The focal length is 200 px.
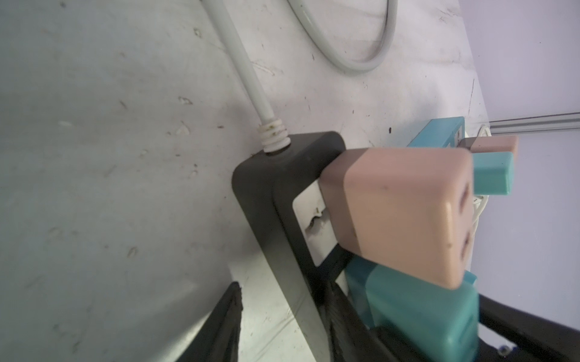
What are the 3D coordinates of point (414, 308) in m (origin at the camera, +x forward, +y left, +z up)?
(0.079, -0.047, -0.045)

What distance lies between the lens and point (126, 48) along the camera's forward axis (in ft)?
0.22

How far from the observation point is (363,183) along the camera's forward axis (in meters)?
0.07

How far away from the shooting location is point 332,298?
8.5 centimetres

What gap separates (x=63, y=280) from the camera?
62mm

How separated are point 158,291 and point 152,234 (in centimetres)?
2.2

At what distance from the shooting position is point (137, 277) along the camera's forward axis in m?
0.07

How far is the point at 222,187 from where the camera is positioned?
0.09 meters

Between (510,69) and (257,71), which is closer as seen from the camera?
(257,71)

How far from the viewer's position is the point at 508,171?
0.17m

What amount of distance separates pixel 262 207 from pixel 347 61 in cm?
11.2

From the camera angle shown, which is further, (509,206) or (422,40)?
(509,206)

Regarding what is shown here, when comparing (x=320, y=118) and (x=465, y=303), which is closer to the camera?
(x=465, y=303)

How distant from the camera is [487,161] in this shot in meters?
0.19

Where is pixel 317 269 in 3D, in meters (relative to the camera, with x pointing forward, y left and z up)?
(0.093, -0.012, -0.037)

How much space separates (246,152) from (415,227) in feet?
0.24

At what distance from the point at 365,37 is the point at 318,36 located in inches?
2.38

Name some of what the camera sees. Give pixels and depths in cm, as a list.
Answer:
- socket [267, 188]: 7.6 cm
- teal plug [418, 310]: 7.8 cm
- pink plug [405, 213]: 6.5 cm
